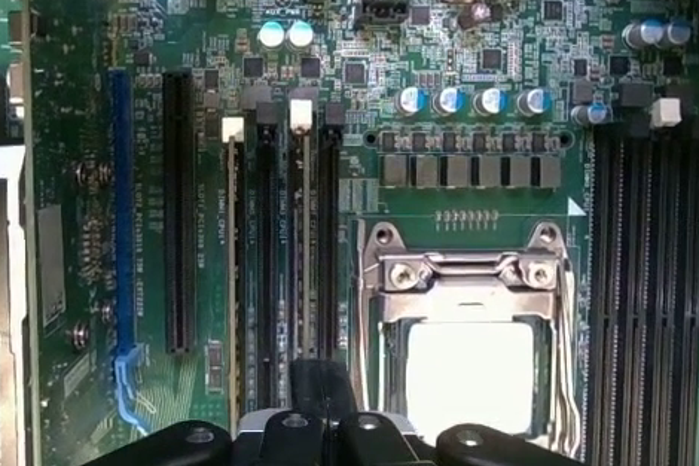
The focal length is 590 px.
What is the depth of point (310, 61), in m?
0.192
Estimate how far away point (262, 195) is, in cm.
19.0
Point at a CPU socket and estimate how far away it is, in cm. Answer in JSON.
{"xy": [469, 341], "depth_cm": 19.3}
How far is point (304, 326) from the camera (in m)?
0.194
